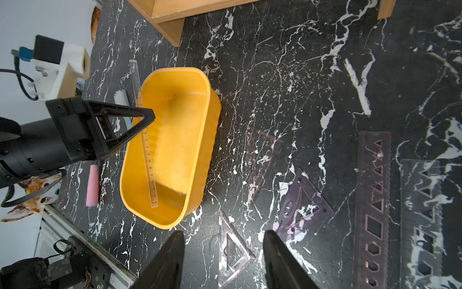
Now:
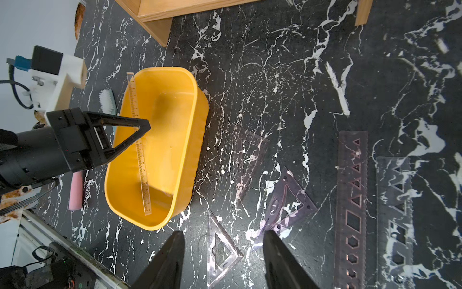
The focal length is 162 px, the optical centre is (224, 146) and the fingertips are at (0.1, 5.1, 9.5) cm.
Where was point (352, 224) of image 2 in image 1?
[372, 230]
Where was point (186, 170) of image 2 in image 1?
[199, 169]
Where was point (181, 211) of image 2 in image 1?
[193, 210]
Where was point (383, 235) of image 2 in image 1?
[407, 243]
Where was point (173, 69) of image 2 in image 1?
[185, 70]
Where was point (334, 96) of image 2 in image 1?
[353, 95]
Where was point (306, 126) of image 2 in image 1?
[323, 126]
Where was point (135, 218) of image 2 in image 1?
[148, 216]
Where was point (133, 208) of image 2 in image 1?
[146, 206]
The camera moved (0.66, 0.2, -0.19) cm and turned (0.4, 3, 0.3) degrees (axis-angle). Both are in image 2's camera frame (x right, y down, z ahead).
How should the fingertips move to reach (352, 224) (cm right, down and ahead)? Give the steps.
In image 1: (372, 230)
Lens distortion: small
With the camera's turn undone = (372, 230) rotated by (-0.4, -3, -0.3) degrees = (358, 227)
Parallax in x = 358 - 352 = 6 px, too small to triangulate
Depth by eye ≈ 20.4 cm
Right of the camera ≈ 16.2 cm
Down from the camera ≈ 9.2 cm
From the fingertips = (right, down, depth) - fingertips = (16.2, 9.2, 20.4) - (0.1, 5.1, 9.5) = (16.1, 4.1, 10.9) cm
Would the fingertips close on that exact spot? no
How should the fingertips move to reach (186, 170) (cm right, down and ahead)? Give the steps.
In image 1: (199, 169)
Lens distortion: small
With the camera's turn undone = (199, 169) rotated by (-0.4, -3, -0.3) degrees = (190, 171)
Parallax in x = 190 - 186 = 4 px, too small to triangulate
Depth by eye ≈ 25.0 cm
Right of the camera ≈ -5.9 cm
Down from the camera ≈ 3.4 cm
From the fingertips = (right, down, depth) - fingertips = (-5.9, 3.4, 25.0) - (0.1, 5.1, 9.5) = (-6.0, -1.7, 15.5) cm
Would the fingertips close on that exact spot? no
